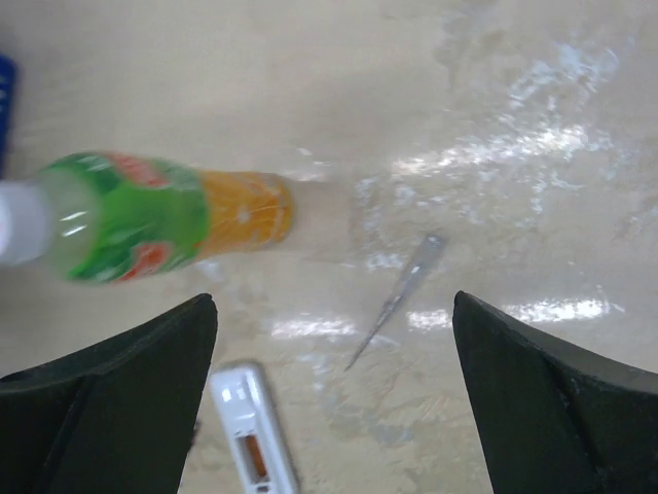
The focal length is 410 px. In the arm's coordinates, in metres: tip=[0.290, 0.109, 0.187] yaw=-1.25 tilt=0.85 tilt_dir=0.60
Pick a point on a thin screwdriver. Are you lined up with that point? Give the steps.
Thin screwdriver: pixel (430, 249)
Going straight down, the gripper lands at: (404, 260)
Gap right in the picture ≈ 0.020 m
Gap up in the picture ≈ 0.008 m
Picture right, in the arm's axes = (cos(yaw), sin(yaw)) = (cos(-1.25), sin(-1.25)) = (0.315, -0.949)
Picture up, in the arm's axes = (-sin(yaw), cos(yaw)) = (0.949, 0.315)
Move = gap right × picture right + gap up × picture up = 0.020 × (0.315, -0.949) + 0.008 × (0.949, 0.315) = (0.014, -0.016) m
Target = tip + move = (0.290, 0.109) + (0.014, -0.016) = (0.304, 0.093) m
Distance to move = √(0.014² + (-0.016)²) = 0.021 m
Lined up (within 0.02 m)? 0.021 ≥ 0.02, so no
